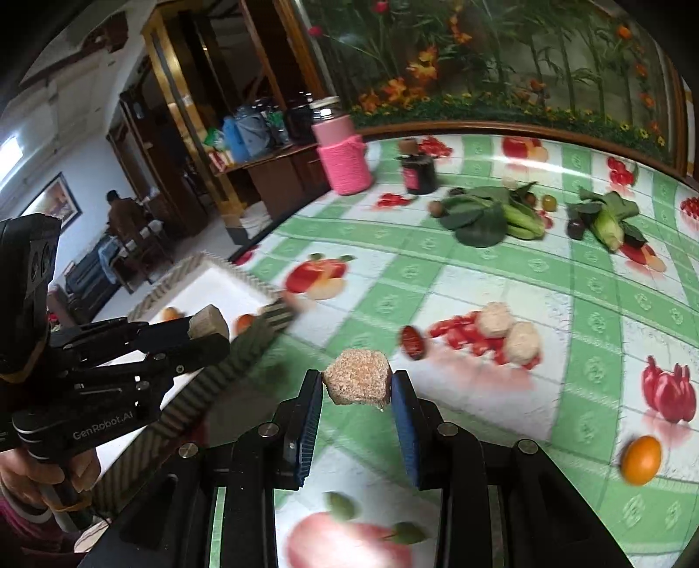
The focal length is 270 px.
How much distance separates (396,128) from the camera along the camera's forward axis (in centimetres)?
101.6

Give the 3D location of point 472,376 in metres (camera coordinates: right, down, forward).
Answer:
(0.087, 0.047, 0.176)

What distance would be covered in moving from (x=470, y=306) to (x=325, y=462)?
172 millimetres

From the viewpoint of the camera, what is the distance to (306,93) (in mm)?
1166

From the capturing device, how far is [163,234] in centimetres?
273.8

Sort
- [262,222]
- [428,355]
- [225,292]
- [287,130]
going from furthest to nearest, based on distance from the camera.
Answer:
[262,222], [287,130], [225,292], [428,355]

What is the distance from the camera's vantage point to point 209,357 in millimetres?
145

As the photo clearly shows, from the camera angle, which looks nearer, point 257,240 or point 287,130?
point 257,240

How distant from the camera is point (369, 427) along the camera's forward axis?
17.3cm

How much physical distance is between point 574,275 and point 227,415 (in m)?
0.36

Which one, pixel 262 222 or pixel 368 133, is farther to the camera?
pixel 262 222

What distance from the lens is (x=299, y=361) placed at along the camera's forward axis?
0.23m

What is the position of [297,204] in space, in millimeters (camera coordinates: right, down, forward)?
(-104, -204, 481)

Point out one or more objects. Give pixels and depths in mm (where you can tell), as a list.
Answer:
- red date (413, 343): 196 mm
- orange fruit (641, 455)

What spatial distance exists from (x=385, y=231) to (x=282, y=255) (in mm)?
150

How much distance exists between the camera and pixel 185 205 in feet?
9.89

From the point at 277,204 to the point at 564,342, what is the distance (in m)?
1.74

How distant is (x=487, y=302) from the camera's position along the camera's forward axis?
0.712 ft
